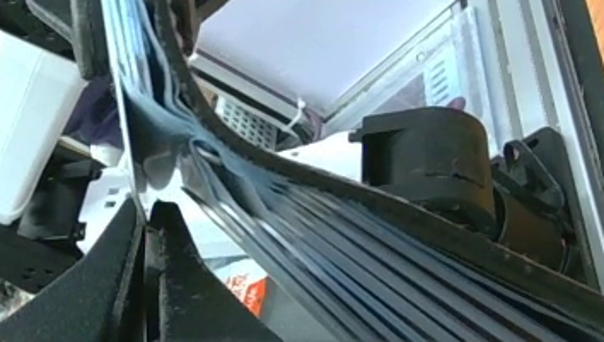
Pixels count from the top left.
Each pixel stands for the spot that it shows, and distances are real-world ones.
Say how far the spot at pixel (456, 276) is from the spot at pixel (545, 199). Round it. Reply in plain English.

A string stretched from the spot at pixel (456, 276) to the spot at pixel (545, 199) would measure 41 cm.

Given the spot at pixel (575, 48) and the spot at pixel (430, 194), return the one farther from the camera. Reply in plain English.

Of the pair the spot at pixel (575, 48) and the spot at pixel (430, 194), the one farther out is the spot at pixel (575, 48).

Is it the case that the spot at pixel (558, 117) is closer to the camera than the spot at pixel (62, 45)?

No

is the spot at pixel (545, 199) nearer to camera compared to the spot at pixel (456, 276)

No

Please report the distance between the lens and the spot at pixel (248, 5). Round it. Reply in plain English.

Seen from the camera, the spot at pixel (248, 5) lies at a depth of 74 cm.

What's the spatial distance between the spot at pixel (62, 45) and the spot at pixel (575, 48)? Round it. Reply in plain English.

The estimated distance from the spot at pixel (575, 48) to the spot at pixel (62, 45) is 41 cm.

